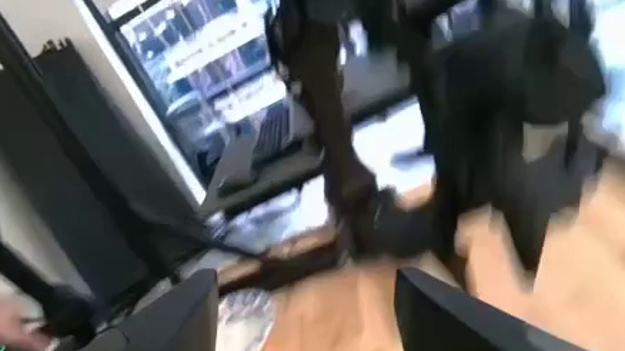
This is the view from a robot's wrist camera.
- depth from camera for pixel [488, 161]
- About 1.2 ft.
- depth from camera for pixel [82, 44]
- About 10.6 ft.
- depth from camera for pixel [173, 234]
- About 2.5 ft.
